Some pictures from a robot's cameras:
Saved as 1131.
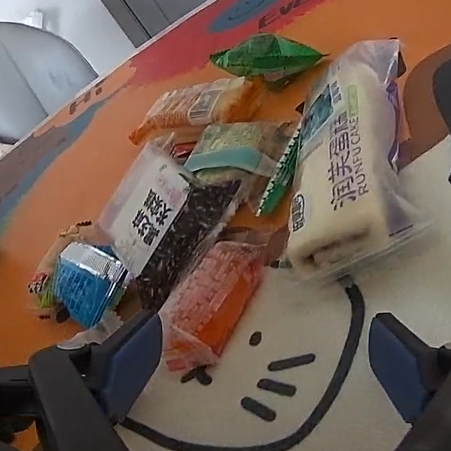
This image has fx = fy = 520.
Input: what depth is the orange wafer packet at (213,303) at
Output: 19.6 centimetres
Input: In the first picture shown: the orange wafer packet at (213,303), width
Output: 2.7 centimetres
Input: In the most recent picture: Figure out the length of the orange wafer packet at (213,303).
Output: 5.9 centimetres
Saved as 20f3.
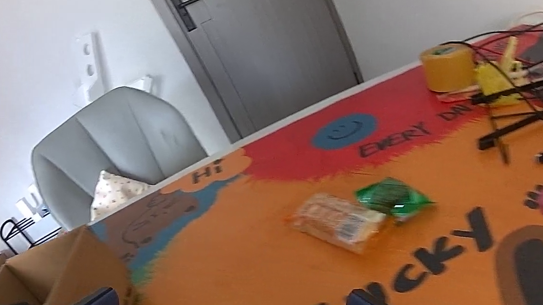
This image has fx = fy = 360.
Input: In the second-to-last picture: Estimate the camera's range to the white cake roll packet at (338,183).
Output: 18.3 centimetres
